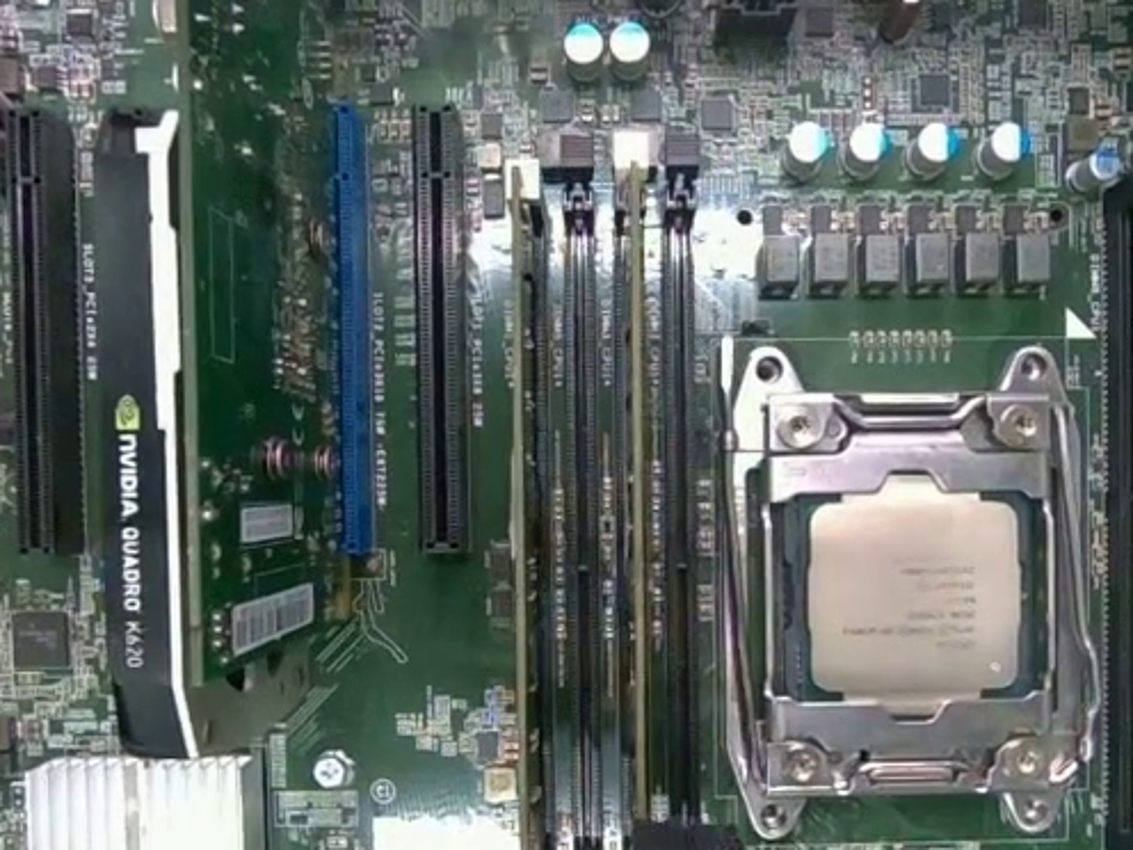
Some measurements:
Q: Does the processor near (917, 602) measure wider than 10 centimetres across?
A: no
